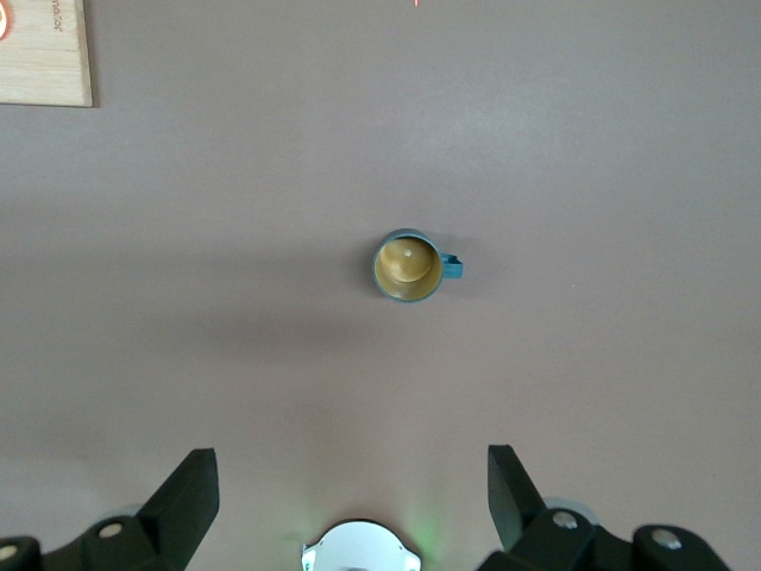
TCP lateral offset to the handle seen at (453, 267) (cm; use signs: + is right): 10.4
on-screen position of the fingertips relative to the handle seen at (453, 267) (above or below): below
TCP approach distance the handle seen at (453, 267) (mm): 428
